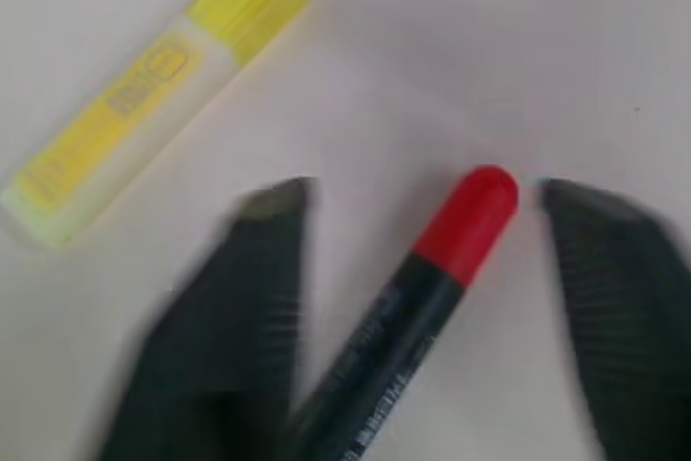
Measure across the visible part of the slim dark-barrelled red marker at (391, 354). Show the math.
Physical span ≈ 1.7 cm
Edge pixels: (354, 331), (416, 371)
Apparent span = sqrt((416 - 354)^2 + (371 - 331)^2) = 74 px
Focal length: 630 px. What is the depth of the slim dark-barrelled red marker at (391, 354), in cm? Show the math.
Depth = focal length * physical span / apparent span = 630 * 1.7 / 74 = 14.5 cm
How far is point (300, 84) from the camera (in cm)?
18.8
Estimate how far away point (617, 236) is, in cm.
7.9
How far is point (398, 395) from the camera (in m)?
0.142
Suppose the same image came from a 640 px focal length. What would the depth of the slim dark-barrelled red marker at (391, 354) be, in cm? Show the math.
Depth = focal length * physical span / apparent span = 640 * 1.7 / 74 = 14.7 cm
